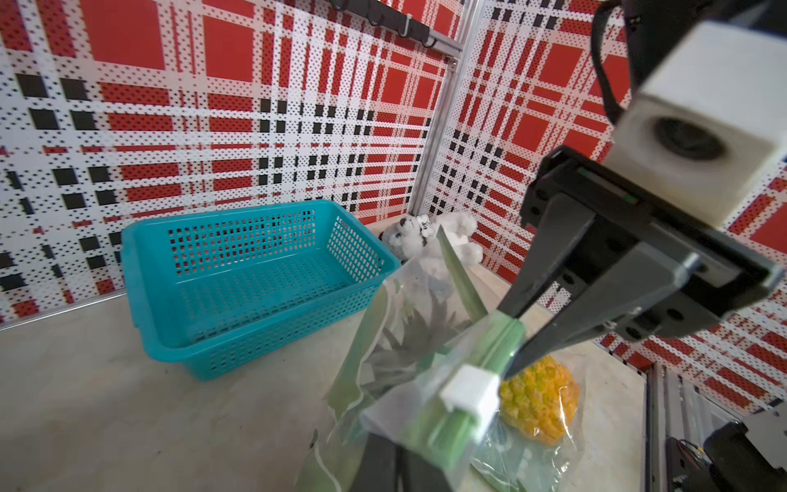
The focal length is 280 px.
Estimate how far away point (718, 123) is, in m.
0.07
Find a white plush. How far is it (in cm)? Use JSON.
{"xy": [403, 238], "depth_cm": 64.0}
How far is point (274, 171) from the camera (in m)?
0.57
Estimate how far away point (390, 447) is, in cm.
6.8
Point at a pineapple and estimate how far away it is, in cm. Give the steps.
Location: (539, 397)
Endpoints: (517, 428), (565, 367)
Size in pixels = √((565 - 517)² + (428 - 367)²) = 78 px
Real size ≈ 10.4 cm
Distance from the camera = focal length × real size / size in pixels = 280 × 10.4 / 78 = 37.3 cm
